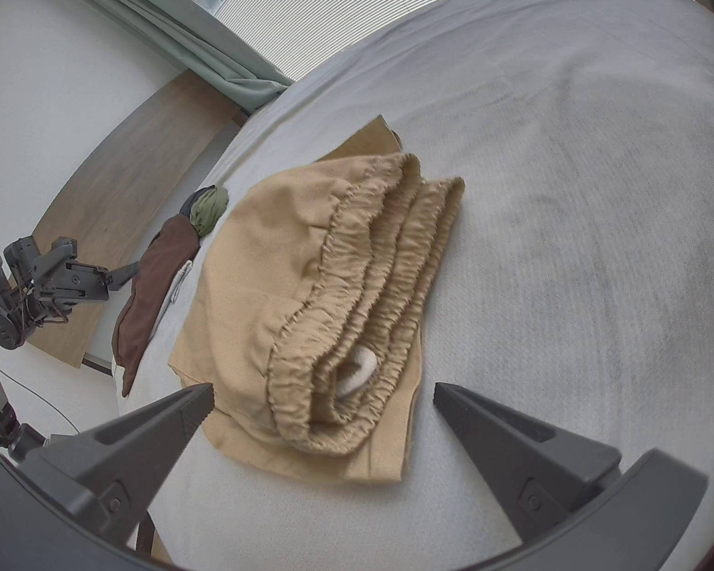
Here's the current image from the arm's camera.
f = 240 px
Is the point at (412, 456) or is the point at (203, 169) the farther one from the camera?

the point at (203, 169)

